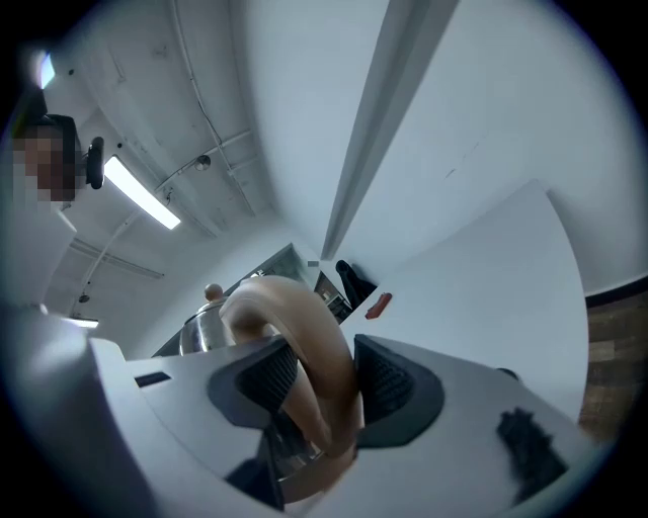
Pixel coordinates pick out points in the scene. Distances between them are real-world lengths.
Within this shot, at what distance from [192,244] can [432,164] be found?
11.808 feet

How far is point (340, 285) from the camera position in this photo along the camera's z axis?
2670 mm

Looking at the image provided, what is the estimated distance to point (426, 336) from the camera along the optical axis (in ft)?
0.832

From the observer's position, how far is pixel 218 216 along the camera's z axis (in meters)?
2.376

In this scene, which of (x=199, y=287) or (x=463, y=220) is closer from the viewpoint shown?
(x=463, y=220)

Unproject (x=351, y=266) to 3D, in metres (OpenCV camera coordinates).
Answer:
(0.362, 0.119, 2.081)

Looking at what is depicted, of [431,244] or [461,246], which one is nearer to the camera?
[461,246]

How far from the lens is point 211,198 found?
78.63 inches

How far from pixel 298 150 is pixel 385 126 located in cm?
70.8

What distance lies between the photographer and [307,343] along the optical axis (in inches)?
3.24

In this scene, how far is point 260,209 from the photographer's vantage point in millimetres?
2757

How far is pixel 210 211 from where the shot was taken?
2.178 metres

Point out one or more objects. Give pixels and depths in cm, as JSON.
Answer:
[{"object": "beige handle", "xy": [305, 350], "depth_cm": 8.2}]

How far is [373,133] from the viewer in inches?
25.66

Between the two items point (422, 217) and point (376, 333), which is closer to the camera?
point (376, 333)

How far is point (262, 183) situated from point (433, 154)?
2.445 m

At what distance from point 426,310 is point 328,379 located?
0.363m

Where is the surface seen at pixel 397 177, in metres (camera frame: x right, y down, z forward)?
(0.394, -0.442, 0.738)
